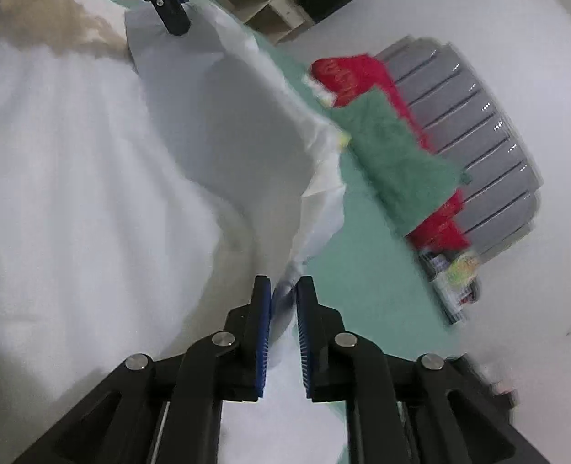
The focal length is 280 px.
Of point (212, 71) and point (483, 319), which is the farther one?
point (483, 319)

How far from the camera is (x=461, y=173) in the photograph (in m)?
0.898

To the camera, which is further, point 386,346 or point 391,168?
point 391,168

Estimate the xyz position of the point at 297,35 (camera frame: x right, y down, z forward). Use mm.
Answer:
(91, -1414, 1675)

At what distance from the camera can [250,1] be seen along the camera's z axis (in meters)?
1.339

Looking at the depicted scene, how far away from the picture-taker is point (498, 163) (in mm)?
1260

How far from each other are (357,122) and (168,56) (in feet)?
3.276

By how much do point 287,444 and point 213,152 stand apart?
0.206 meters

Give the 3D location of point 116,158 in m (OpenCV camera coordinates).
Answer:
(-0.108, -0.046, 0.153)

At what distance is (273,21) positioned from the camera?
1529mm

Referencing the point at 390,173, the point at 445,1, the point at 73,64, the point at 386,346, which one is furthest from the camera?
the point at 445,1

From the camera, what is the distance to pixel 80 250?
0.367ft

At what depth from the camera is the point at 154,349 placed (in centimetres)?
12.0

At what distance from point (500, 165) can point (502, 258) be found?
22.86 inches

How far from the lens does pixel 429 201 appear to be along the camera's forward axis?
888 millimetres

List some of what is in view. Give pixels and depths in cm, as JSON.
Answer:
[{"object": "white garment", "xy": [56, 168], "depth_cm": 11.2}]

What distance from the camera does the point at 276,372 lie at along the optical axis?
0.173m

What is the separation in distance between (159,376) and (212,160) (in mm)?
153
